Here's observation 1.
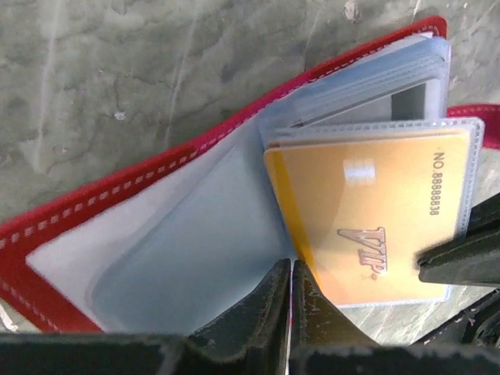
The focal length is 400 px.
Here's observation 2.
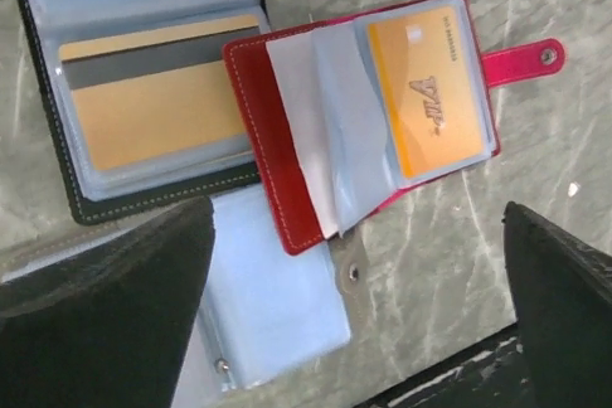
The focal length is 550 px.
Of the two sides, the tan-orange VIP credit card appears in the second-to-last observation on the right.
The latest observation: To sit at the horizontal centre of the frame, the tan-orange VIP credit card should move left.
